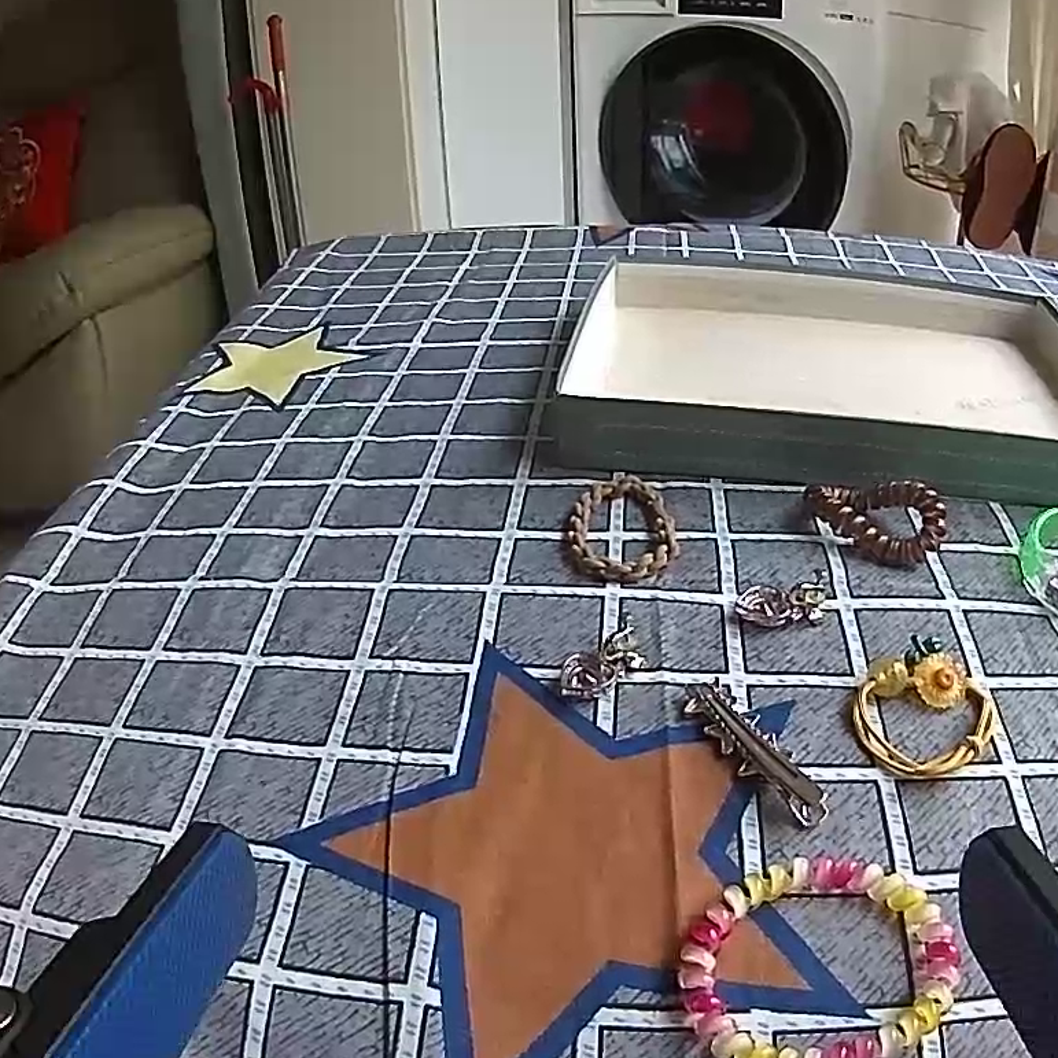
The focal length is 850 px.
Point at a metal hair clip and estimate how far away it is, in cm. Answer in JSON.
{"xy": [583, 674], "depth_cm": 27.3}
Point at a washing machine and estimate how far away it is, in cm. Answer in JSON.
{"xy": [729, 66], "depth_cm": 127.1}
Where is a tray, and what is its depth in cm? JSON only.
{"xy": [767, 376], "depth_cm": 44.2}
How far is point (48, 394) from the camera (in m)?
1.031
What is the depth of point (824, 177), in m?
1.311
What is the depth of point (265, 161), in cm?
117.7
